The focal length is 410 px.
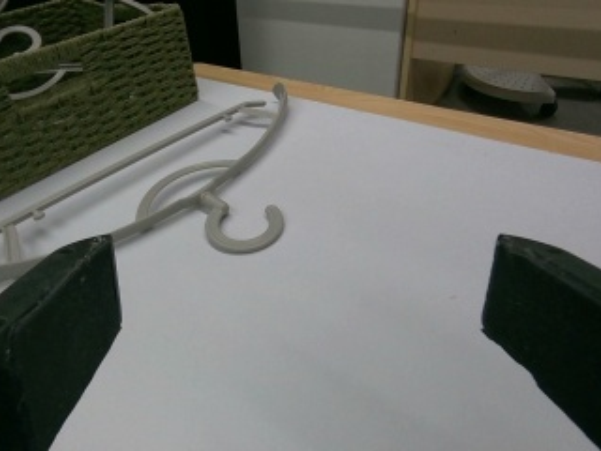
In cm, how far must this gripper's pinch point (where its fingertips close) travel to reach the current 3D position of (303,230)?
22.1

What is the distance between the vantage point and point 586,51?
1.203m

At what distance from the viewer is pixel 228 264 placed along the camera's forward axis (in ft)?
1.005

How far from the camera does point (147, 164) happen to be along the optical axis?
42.8 centimetres

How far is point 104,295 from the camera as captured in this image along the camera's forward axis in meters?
0.082

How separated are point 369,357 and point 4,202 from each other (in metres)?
0.380

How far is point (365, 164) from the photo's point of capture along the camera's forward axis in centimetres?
40.5

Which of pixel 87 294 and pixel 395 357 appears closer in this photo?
pixel 87 294

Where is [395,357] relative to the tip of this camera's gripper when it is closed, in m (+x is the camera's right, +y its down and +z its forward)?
(0.056, 0.070, 0.129)

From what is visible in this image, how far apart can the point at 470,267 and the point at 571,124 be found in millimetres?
1693

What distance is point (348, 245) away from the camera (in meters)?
0.317

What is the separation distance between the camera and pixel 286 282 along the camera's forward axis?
11.41 inches

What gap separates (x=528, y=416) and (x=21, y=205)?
0.437m

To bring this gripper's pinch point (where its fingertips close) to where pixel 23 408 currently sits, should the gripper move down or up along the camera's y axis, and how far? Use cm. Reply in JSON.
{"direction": "down", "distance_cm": 2.1}

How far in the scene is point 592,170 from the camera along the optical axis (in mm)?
379

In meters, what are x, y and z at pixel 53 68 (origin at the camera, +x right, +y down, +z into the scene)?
(-0.247, -0.157, 0.386)

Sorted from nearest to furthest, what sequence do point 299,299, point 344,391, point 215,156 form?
1. point 344,391
2. point 299,299
3. point 215,156

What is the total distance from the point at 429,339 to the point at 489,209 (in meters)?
0.144

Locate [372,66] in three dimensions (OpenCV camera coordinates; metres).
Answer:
(0.263, -0.585, 1.529)

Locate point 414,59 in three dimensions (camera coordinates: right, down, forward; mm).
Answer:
(401, -592, 1490)

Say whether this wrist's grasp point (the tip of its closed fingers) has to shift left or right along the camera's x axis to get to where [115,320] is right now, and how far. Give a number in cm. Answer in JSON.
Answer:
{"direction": "left", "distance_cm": 4.0}

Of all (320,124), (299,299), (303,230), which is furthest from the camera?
(320,124)

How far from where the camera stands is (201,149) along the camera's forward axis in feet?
1.459

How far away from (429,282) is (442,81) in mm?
1783

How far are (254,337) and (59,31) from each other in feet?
2.012

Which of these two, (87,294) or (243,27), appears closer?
(87,294)

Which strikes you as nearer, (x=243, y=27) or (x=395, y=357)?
(x=395, y=357)
